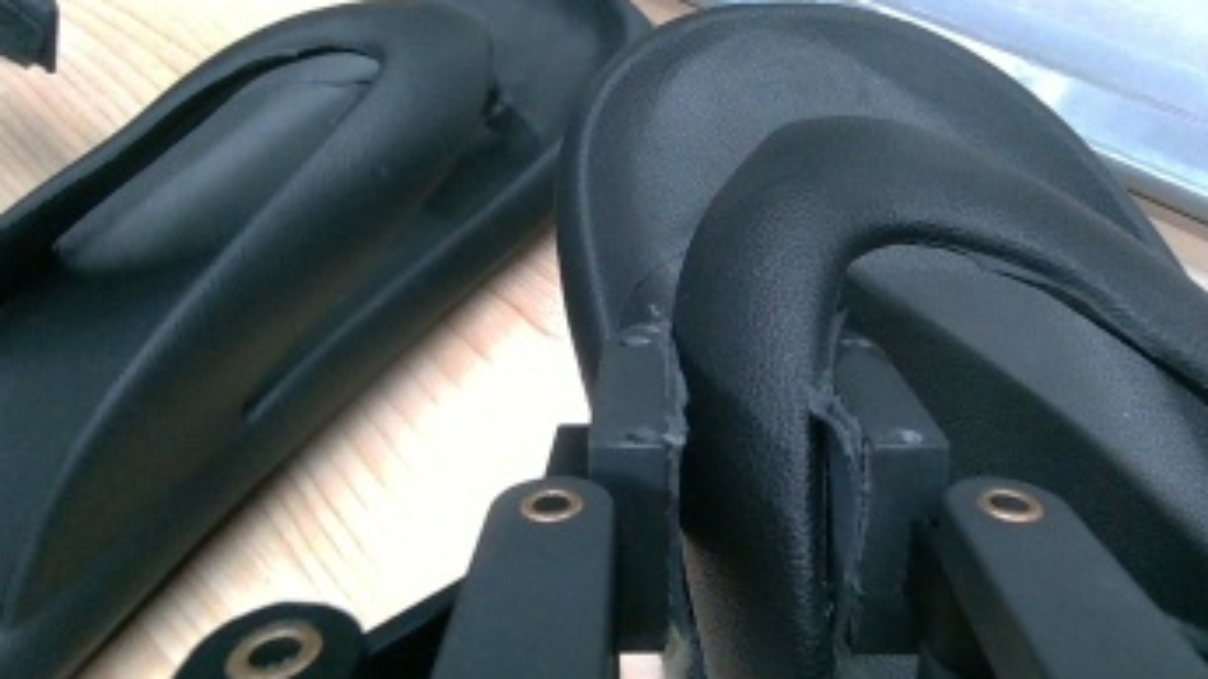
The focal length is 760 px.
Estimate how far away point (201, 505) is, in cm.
16.8
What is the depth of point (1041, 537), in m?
0.064
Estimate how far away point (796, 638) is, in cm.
8.0
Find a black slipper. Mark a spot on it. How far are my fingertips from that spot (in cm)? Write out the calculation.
Where the fingertips would meet: pixel (734, 389), depth ≈ 11.2 cm
Black slipper: pixel (208, 306), depth ≈ 15.2 cm
Forward = object depth - fingertip depth = 15.2 - 11.2 = 4.0 cm
Right of the fingertips ≈ -10.2 cm
Down from the fingertips ≈ -1.4 cm
Straight-line distance = sqrt(forward^2 + right^2 + down^2) = sqrt(4.0^2 + (-10.2)^2 + (-1.4)^2) = 11.0 cm
